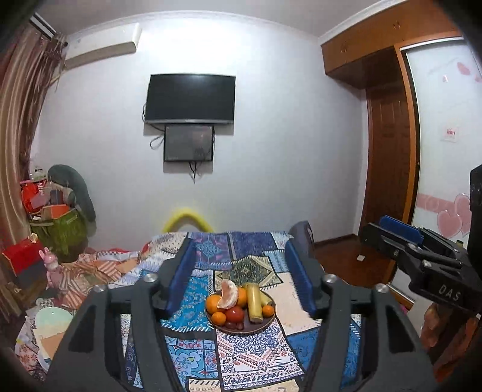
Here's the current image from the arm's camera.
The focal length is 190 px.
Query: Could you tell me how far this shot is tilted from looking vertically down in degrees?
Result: 79°
